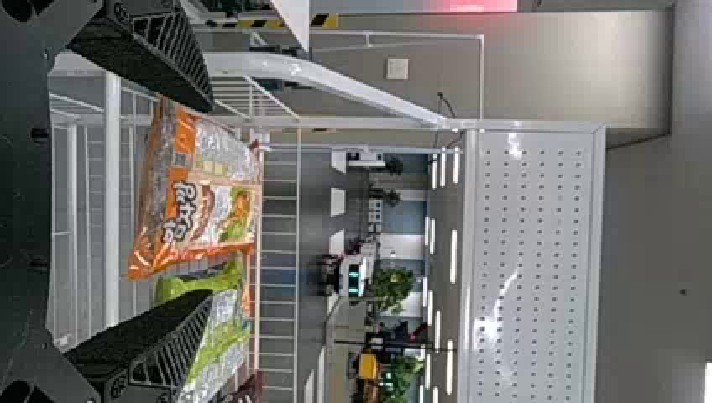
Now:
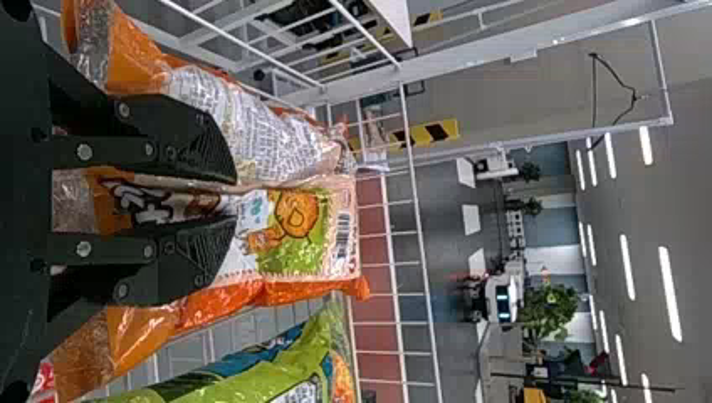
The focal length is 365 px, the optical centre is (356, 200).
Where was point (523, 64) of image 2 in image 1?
[395, 81]
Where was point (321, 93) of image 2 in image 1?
[247, 120]
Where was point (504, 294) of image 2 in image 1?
[356, 272]
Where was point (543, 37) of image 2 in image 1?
[375, 127]
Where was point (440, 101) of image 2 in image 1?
[325, 98]
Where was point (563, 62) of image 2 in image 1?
[424, 90]
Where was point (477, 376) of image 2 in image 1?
[323, 343]
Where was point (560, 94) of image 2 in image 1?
hidden
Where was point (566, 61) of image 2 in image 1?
[426, 89]
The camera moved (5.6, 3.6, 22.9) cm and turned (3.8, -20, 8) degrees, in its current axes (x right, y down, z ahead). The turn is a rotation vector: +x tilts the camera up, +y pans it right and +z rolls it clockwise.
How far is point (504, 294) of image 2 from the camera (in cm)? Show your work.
In image 1: (356, 272)
Lens distortion: small
Corrected for the turn = (356, 272) rotated by (-3.8, 20, -8) degrees = (503, 293)
Shift in x = 503 - 504 = -1 px, too small to triangulate
Depth: about 528.8 cm
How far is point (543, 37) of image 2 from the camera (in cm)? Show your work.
In image 1: (375, 127)
Lens distortion: small
Corrected for the turn = (375, 127) rotated by (-3.8, 20, -8) degrees = (499, 136)
Shift in y = 136 - 37 = 99 px
Pixels from centre = 136 - 200 = -64 px
Depth = (focal length * move down - pixels from centre * move ahead) / shift = (365 * 3.6 - (-64) * 22.9) / 99 = (1314 - (-1465.6)) / 99 = 2779.6 / 99 = 28.1 cm
